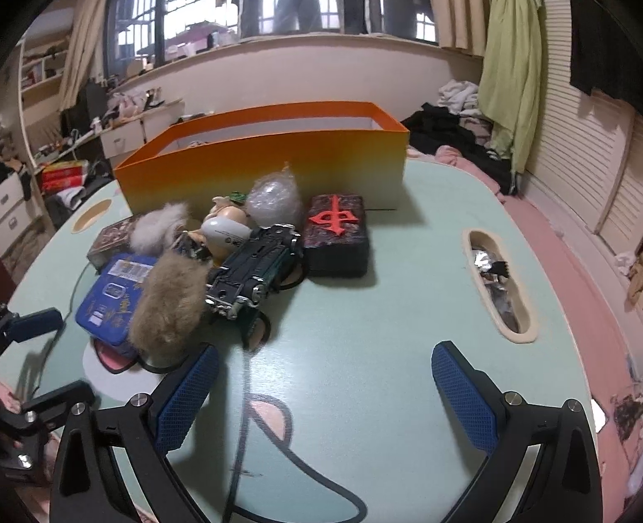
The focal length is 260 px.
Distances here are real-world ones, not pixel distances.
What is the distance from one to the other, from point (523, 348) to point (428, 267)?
0.081m

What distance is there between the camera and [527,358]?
0.101 m

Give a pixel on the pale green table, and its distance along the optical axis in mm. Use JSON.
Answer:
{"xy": [367, 321], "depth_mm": 128}

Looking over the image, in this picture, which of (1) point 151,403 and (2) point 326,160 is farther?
(2) point 326,160

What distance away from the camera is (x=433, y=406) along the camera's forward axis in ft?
0.303

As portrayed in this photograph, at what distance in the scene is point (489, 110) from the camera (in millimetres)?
814

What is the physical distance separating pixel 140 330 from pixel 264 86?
151.8cm

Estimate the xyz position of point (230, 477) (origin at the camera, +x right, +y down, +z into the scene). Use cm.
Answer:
(-3.8, 8.7, 7.1)

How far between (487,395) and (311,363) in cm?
7.8

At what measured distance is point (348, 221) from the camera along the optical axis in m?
0.143

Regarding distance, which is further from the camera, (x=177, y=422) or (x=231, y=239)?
(x=231, y=239)

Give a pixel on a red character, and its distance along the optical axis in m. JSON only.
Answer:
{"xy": [334, 220], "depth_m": 0.143}

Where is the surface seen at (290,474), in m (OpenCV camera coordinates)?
(-0.013, 0.084, 0.074)

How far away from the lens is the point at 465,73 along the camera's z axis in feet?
3.168

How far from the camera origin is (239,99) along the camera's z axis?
48.68 inches

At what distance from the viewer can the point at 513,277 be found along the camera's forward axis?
142mm

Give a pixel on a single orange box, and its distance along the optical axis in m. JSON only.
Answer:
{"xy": [267, 163], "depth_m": 0.167}

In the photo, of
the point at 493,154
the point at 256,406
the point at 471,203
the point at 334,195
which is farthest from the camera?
the point at 493,154

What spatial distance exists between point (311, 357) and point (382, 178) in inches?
5.13

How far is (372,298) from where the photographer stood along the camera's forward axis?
5.45 inches
